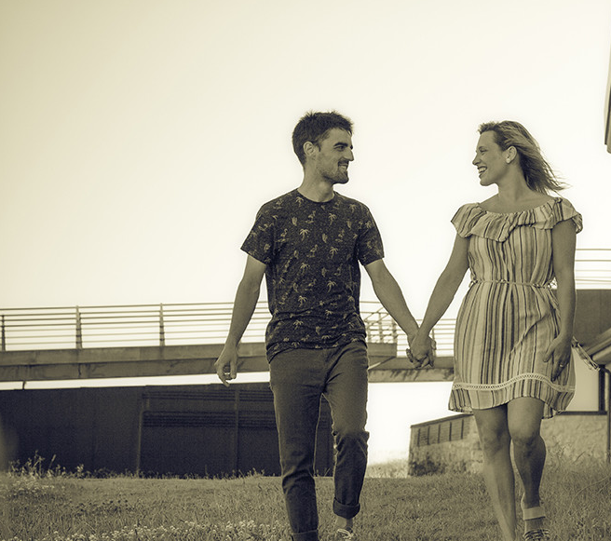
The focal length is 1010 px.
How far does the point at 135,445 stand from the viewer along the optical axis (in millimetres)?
18339

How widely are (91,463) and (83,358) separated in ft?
12.8

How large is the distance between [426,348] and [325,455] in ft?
43.4

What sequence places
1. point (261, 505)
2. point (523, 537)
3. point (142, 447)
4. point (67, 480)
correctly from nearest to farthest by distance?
point (523, 537) < point (261, 505) < point (67, 480) < point (142, 447)

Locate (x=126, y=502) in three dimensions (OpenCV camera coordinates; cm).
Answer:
(-145, 188, 821)

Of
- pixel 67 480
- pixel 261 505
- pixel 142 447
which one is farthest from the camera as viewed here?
pixel 142 447

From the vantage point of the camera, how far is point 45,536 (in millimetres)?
5236

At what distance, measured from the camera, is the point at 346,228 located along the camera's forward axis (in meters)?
5.05

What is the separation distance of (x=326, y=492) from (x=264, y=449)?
29.3 feet

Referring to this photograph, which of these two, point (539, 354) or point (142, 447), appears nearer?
point (539, 354)

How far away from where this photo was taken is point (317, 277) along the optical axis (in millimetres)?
4942

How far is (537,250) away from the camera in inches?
190

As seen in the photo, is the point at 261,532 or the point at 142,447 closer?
the point at 261,532

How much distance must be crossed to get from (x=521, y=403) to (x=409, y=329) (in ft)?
2.25

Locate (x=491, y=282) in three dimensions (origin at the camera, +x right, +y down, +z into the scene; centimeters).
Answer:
(90, 6, 486)

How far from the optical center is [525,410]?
181 inches

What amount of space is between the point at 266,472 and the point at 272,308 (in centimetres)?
1312

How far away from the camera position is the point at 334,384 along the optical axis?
4.86 m

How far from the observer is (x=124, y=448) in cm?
1836

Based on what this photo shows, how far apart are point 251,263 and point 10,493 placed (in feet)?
18.8

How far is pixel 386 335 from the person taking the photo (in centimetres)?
2169

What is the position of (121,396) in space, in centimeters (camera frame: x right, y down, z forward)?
(-336, 230, 1859)

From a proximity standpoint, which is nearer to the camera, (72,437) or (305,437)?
(305,437)
